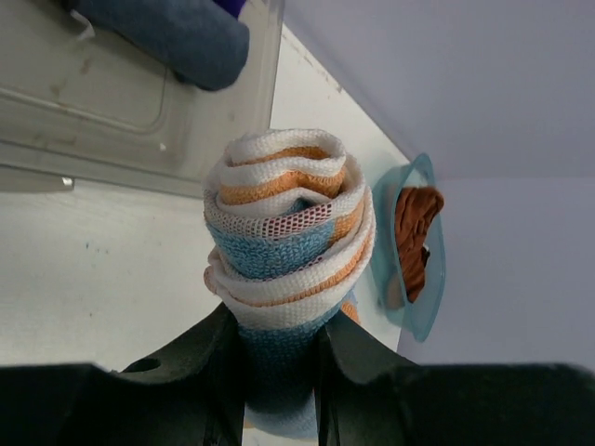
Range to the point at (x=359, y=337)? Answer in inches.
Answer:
3.5
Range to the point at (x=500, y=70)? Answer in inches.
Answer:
20.1
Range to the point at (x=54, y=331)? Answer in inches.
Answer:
12.0
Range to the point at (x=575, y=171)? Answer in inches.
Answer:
29.7
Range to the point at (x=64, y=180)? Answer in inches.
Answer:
11.9
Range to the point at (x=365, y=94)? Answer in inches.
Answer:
25.4
